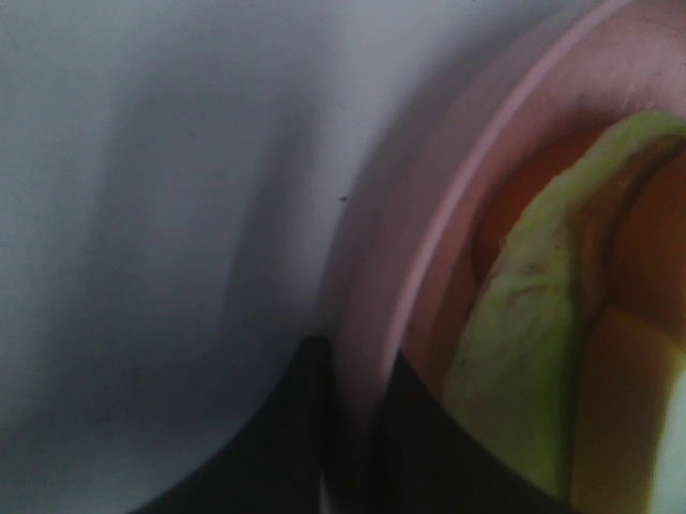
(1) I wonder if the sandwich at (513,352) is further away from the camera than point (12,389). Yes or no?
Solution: yes
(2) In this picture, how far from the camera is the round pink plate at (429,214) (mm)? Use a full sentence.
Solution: The camera is separated from the round pink plate at (429,214) by 87 millimetres.
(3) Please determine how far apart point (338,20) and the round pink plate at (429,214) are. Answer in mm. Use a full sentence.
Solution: Measured in 3D, the distance from point (338,20) to the round pink plate at (429,214) is 58 millimetres.
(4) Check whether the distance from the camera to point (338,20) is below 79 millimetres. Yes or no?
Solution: no
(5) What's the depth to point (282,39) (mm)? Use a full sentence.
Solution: From the viewpoint of this photo, point (282,39) is 113 millimetres away.
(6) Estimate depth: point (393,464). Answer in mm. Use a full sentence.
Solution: The depth of point (393,464) is 72 millimetres.
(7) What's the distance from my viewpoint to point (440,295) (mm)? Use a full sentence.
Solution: The distance from the camera to point (440,295) comes out to 122 millimetres.
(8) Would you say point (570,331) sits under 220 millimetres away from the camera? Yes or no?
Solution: yes
